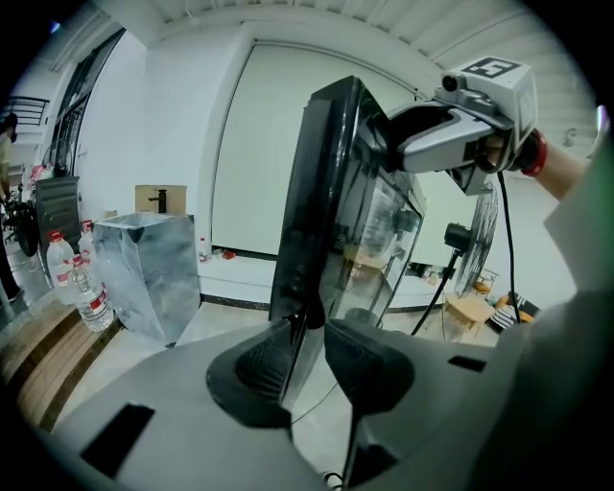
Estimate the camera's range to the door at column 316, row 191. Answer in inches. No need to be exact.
3 in.
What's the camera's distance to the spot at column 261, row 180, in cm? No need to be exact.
Approximately 112 cm.
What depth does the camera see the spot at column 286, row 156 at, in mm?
Close to 1077 mm.
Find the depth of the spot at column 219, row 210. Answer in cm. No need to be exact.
I'd estimate 115 cm.
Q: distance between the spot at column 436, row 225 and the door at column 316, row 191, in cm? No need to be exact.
Somewhere around 212 cm.
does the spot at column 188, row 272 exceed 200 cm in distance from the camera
no
